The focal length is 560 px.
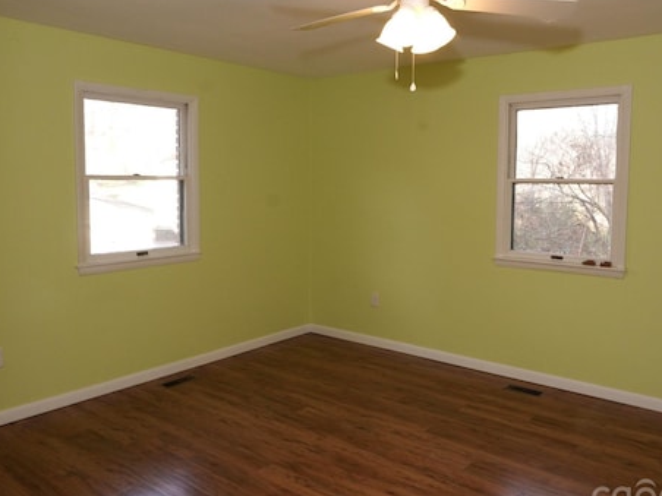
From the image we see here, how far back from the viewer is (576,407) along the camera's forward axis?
3.58 m

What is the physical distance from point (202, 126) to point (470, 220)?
219 centimetres

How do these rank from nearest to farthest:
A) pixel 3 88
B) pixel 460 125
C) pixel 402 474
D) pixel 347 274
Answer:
1. pixel 402 474
2. pixel 3 88
3. pixel 460 125
4. pixel 347 274

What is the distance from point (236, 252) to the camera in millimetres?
4804

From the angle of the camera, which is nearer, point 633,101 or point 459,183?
point 633,101

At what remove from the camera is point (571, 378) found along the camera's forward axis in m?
3.86

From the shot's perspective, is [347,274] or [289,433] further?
[347,274]

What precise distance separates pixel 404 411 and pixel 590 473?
3.83 ft

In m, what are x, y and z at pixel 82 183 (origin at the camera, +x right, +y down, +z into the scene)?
(-1.59, -0.42, 3.79)

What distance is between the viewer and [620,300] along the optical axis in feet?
11.8

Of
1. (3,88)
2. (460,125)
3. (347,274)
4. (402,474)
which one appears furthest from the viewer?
(347,274)

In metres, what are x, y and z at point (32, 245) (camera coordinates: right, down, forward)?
(-1.80, -0.02, 3.61)

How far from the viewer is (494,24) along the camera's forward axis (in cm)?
320

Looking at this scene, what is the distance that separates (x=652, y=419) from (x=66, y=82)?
421 centimetres

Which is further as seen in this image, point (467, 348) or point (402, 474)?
point (467, 348)

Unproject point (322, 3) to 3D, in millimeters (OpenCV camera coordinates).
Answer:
(-41, -1285, 2931)

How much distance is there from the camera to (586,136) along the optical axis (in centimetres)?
373

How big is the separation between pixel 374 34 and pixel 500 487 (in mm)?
2702

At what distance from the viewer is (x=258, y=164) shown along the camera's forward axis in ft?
16.0

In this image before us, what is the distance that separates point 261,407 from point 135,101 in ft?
7.47

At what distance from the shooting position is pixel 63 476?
2.94m

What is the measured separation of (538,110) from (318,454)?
2763 millimetres

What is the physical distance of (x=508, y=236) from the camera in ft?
13.6
